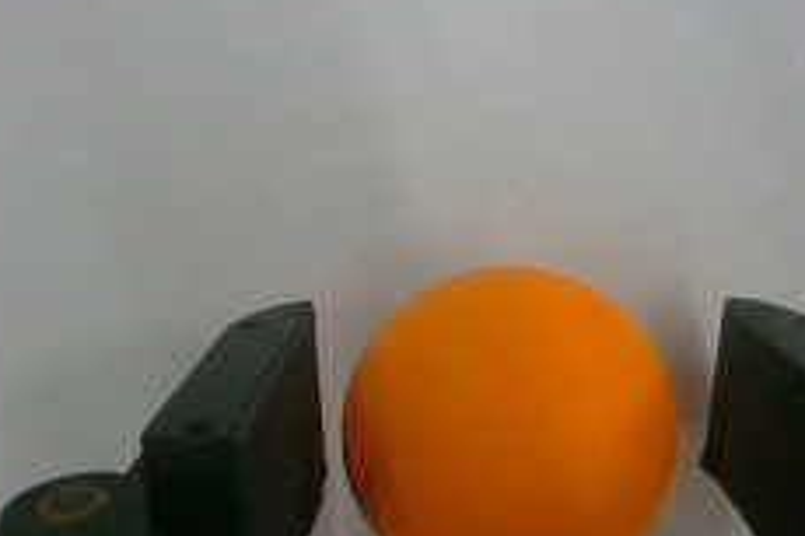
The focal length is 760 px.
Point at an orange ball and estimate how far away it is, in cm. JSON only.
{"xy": [509, 418], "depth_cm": 8.1}
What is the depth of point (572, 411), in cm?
8.1
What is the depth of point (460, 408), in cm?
8.1
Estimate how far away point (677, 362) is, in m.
0.114
